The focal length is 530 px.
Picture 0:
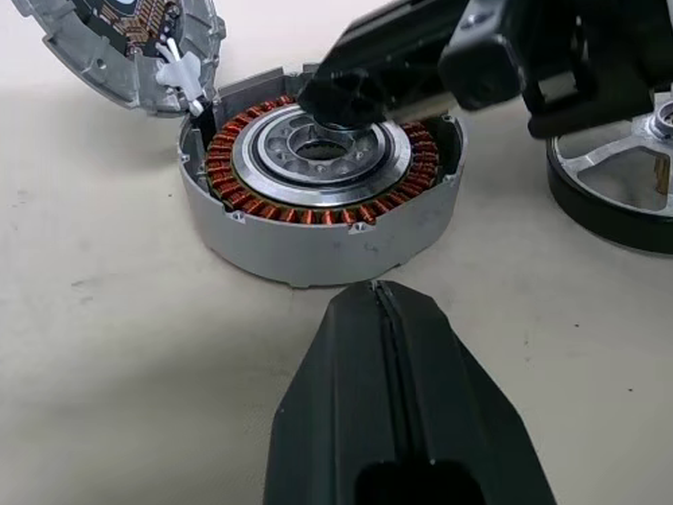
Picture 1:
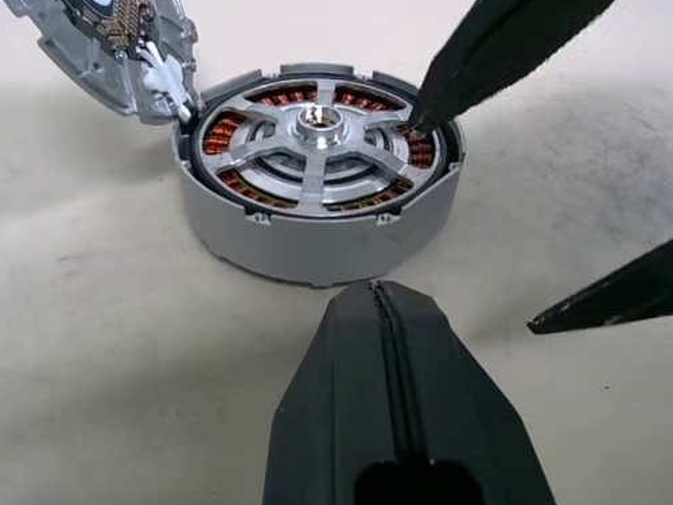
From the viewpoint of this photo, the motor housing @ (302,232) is 14.5 centimeters away.
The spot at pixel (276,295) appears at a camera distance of 16.1 centimeters.
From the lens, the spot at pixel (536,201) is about 19.7 centimeters away.
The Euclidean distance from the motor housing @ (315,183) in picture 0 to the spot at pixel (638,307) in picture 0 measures 10.3 centimeters.
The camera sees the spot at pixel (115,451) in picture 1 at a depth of 12.4 centimeters.
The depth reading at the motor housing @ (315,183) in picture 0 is 16.1 centimeters.
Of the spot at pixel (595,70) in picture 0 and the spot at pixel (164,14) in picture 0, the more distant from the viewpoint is the spot at pixel (164,14) in picture 0.
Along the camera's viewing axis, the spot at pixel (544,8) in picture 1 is 10.6 centimeters out.
